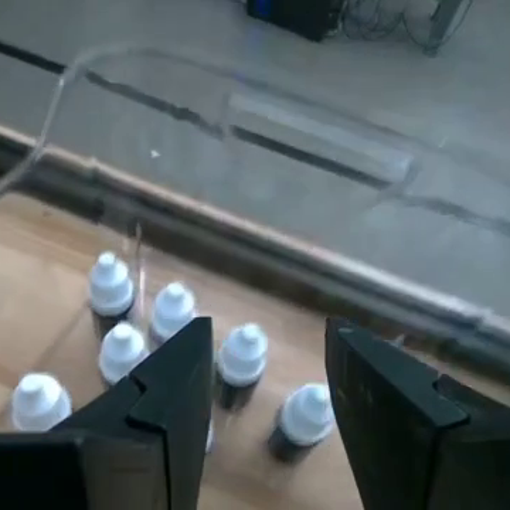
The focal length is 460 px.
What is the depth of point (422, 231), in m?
0.280
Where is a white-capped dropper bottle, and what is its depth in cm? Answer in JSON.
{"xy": [123, 349], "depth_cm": 16.3}
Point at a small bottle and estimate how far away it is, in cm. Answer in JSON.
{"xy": [302, 429], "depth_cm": 16.1}
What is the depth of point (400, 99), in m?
2.114
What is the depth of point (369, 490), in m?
0.081
